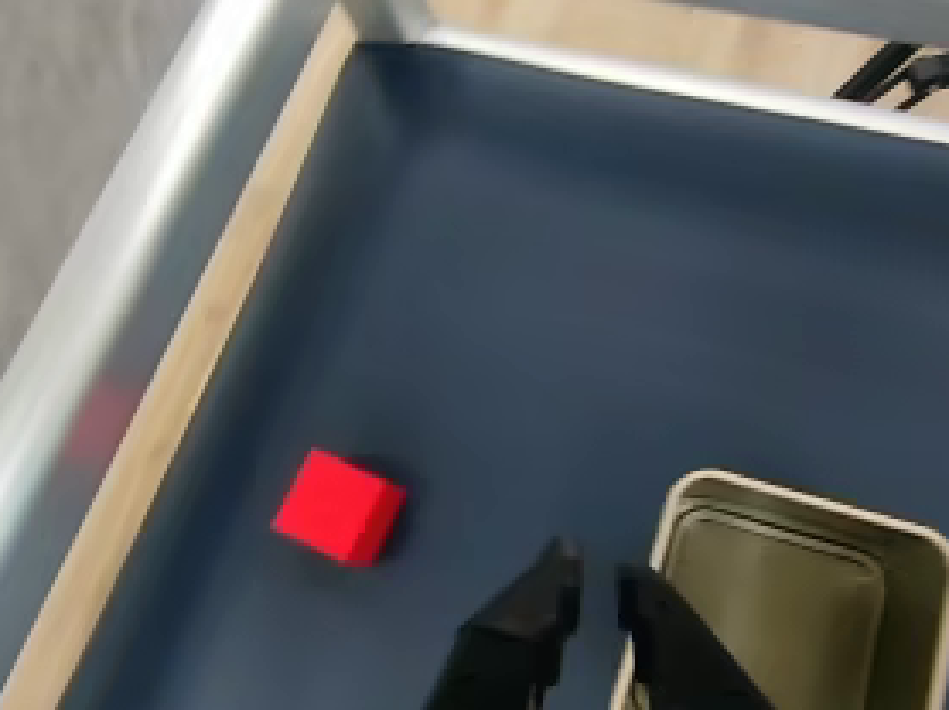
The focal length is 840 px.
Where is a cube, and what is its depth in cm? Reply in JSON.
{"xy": [339, 506], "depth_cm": 27.6}
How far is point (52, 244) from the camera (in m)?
1.199
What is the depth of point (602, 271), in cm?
31.1
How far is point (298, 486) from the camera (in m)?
0.279
